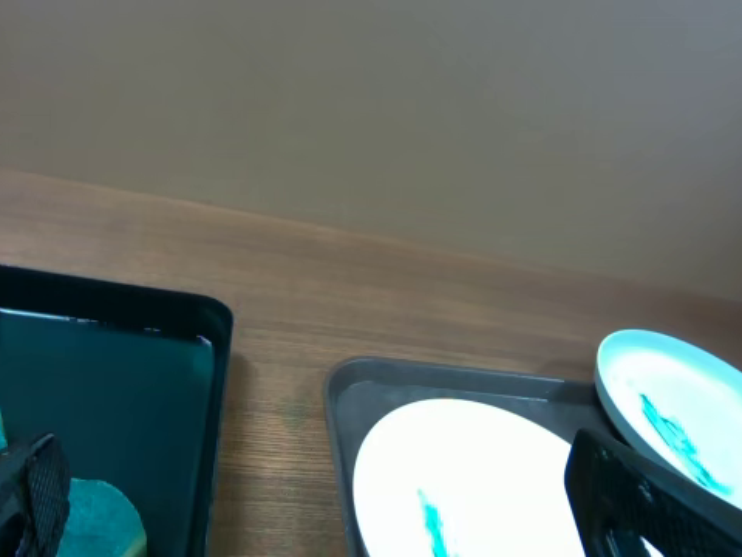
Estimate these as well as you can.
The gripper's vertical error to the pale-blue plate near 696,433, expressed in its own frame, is 21.6cm down.
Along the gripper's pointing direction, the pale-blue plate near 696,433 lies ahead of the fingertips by 23.6cm.
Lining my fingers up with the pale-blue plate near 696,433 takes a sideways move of 30.6cm to the right.
